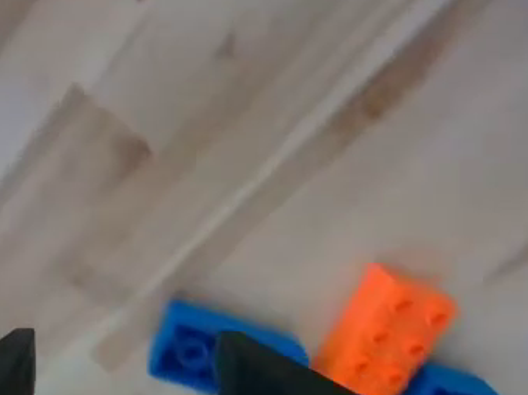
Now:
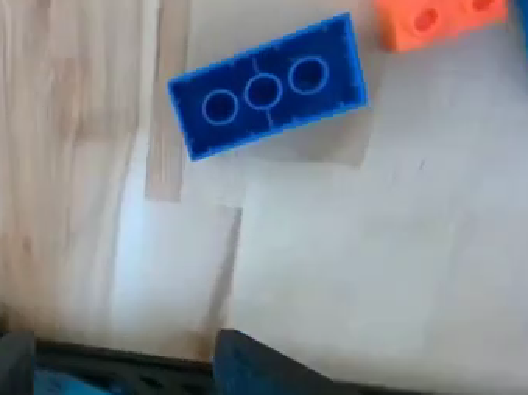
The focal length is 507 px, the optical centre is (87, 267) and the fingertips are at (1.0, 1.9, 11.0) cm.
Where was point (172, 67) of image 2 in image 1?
[178, 287]
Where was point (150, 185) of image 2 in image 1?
[98, 348]
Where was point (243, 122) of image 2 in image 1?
[200, 373]
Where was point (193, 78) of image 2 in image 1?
[192, 324]
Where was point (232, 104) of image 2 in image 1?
[201, 355]
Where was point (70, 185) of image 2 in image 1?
[38, 306]
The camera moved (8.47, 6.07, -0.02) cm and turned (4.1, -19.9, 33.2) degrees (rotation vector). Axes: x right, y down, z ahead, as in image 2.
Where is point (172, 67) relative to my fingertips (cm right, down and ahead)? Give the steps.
Match in image 1: (178, 287)
Lens distortion: small
With the camera's turn undone = (178, 287) rotated by (-4.1, 19.9, -33.2) degrees = (376, 212)
Shift in x = 376 - 172 = 204 px
Pixels from centre = 376 - 87 = 289 px
Depth = (focal length * move right - pixels from centre * move ahead) / shift = (507 * 8.47 - 289 * (-0.02)) / 204 = (4294.29 - (-5.78)) / 204 = 4300.07 / 204 = 21.1 cm
Right of the camera = (x - centre x) * depth / focal length = (172 - 87) * 21.1 / 507 = 3.5 cm
Down from the camera = (y - centre y) * depth / focal length = (67 - 267) * 21.1 / 507 = -8.3 cm
Offset = (right, down, depth) - fingertips = (3.5, -8.3, 21.1) - (1.0, 1.9, 11.0) = (2.5, -10.2, 10.1) cm
Between the fingers? no
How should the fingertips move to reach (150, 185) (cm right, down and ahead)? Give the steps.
Match in image 1: (98, 348)
Lens distortion: small
With the camera's turn undone = (98, 348) rotated by (-4.1, 19.9, -33.2) degrees = (334, 318)
Shift in x = 334 - 150 = 184 px
Pixels from centre = 334 - 87 = 247 px
Depth = (focal length * move right - pixels from centre * move ahead) / shift = (507 * 8.47 - 247 * (-0.02)) / 184 = (4294.29 - (-4.94)) / 184 = 4299.23 / 184 = 23.4 cm
Right of the camera = (x - centre x) * depth / focal length = (150 - 87) * 23.4 / 507 = 2.9 cm
Down from the camera = (y - centre y) * depth / focal length = (185 - 267) * 23.4 / 507 = -3.8 cm
Offset = (right, down, depth) - fingertips = (2.9, -3.8, 23.4) - (1.0, 1.9, 11.0) = (1.9, -5.7, 12.4) cm
Between the fingers? no
